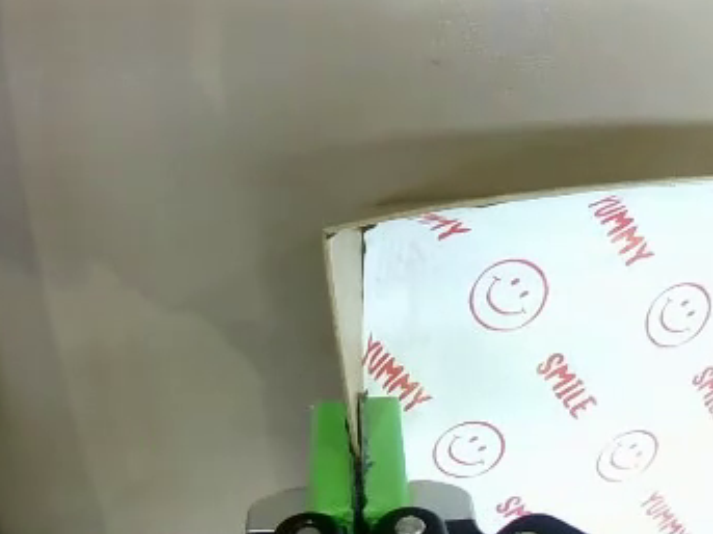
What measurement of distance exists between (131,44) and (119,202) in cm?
3.3

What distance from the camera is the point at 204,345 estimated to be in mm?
168

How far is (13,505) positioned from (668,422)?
17.8 cm

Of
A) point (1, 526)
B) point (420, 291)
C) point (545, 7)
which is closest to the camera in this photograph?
point (545, 7)

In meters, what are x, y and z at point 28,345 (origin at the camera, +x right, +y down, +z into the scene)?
(-0.077, 0.019, 0.165)

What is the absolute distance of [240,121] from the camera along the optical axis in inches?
5.77

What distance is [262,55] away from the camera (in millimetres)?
141

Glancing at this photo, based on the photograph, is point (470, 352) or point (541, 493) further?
point (541, 493)

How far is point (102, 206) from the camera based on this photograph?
0.152 m

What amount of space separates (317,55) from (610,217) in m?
0.073

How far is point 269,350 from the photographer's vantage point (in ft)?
0.558

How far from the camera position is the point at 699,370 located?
7.18 inches

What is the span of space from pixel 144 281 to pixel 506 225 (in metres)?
0.079

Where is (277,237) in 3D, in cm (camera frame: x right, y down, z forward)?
(-1.7, -0.6, 15.8)

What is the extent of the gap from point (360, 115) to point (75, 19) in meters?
0.060

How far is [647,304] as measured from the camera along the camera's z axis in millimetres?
172

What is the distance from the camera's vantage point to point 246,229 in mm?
157

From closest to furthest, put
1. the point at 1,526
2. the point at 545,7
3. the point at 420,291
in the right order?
the point at 545,7 → the point at 420,291 → the point at 1,526

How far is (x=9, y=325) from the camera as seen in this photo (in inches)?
6.37

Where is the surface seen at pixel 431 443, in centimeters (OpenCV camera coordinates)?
(1.8, 4.4, 18.2)

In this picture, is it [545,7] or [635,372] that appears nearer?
[545,7]

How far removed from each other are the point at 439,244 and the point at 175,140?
59 mm

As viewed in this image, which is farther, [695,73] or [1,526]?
[1,526]
